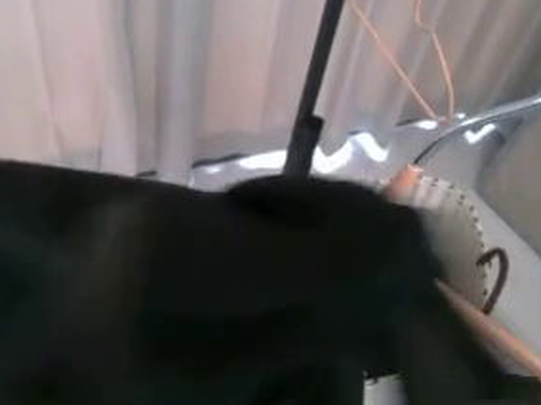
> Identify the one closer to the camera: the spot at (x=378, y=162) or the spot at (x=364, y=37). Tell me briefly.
The spot at (x=364, y=37) sits closer.
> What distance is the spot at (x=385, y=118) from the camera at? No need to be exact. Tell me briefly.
The depth is 1.9 m.
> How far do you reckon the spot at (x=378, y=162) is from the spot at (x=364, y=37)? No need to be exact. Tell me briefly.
I'd say 0.4 m.
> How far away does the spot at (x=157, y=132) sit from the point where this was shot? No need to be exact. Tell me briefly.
Maybe 1.6 m.
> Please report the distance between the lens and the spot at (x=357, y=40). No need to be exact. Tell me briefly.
Its depth is about 1.7 m.
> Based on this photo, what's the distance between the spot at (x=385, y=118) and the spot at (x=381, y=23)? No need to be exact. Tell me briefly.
Just about 0.3 m.
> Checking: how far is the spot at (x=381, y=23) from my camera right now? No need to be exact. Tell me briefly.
Looks like 1.7 m.
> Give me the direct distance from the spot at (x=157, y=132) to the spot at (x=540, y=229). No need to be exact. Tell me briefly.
approx 1.1 m
